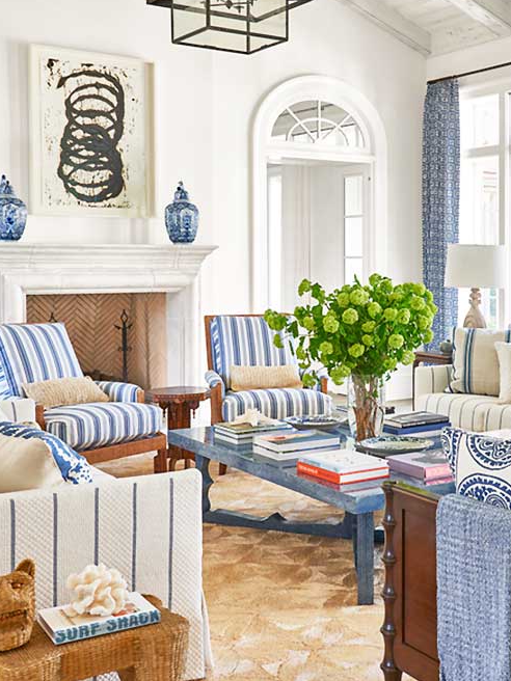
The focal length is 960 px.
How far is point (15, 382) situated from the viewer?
16.7ft

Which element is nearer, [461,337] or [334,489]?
[334,489]

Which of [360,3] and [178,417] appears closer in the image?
[178,417]

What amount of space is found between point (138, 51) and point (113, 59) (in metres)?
0.22

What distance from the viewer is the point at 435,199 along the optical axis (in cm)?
777

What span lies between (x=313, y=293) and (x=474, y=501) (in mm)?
1996

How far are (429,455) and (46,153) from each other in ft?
12.5

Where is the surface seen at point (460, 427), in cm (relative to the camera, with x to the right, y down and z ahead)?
(114, 48, 531)

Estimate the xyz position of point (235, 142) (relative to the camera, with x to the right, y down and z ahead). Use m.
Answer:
(-0.15, -1.47, 7.12)

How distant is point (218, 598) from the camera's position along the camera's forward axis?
3512 millimetres

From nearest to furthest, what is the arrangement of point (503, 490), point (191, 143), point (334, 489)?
point (503, 490) < point (334, 489) < point (191, 143)

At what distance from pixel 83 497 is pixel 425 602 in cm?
92

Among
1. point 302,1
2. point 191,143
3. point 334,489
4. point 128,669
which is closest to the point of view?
point 128,669

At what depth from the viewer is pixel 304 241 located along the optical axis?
8.68m

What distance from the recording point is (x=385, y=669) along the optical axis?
8.14 feet

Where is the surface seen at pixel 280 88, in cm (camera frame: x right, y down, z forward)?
(19, -190, 722)

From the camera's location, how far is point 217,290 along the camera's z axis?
717 cm

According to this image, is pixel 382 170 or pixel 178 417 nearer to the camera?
pixel 178 417

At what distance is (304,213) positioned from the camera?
28.5ft

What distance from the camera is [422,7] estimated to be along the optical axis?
754cm

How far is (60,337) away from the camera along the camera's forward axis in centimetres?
548

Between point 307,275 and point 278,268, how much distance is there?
32 centimetres

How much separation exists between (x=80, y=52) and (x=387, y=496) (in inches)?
190
